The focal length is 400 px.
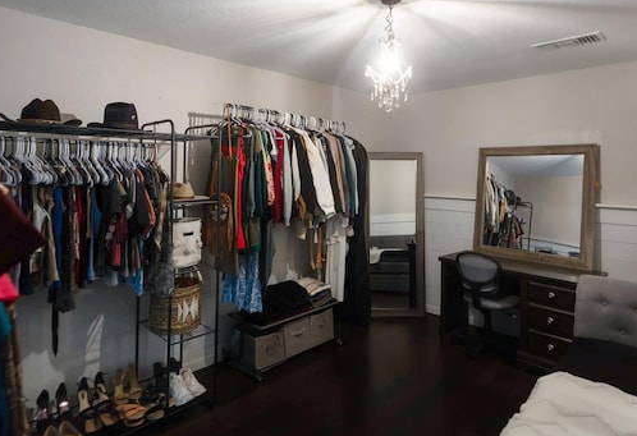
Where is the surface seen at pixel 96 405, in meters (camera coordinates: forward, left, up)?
(2.36, 1.27, -1.08)

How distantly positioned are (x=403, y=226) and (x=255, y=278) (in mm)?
1932

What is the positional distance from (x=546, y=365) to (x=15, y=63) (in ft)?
12.9

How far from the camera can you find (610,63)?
304 centimetres

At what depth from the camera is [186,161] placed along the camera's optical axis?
2.97 m

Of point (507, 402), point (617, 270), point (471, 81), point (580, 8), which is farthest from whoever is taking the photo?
point (471, 81)

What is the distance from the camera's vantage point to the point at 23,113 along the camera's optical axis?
2.04 m

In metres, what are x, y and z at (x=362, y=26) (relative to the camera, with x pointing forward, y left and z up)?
(2.41, -0.27, 1.15)

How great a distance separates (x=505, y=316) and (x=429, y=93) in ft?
7.64

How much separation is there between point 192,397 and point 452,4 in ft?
8.97

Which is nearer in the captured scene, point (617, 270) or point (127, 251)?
point (127, 251)

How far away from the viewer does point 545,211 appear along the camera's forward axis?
340 cm

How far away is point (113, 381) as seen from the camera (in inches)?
104

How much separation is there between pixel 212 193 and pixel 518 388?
2.52m

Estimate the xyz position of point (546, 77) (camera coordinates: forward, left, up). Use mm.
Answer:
(3401, -1971, 1212)

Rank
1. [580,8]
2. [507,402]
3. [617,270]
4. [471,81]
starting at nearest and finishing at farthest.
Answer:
[580,8] → [507,402] → [617,270] → [471,81]

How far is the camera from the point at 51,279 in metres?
1.97

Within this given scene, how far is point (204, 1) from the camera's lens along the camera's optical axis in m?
2.10

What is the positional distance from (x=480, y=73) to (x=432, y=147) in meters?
0.93

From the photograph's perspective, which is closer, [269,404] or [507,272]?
[269,404]

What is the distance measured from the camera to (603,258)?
3161 mm

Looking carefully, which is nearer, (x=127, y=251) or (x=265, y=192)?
(x=127, y=251)

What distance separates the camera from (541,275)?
9.85 feet
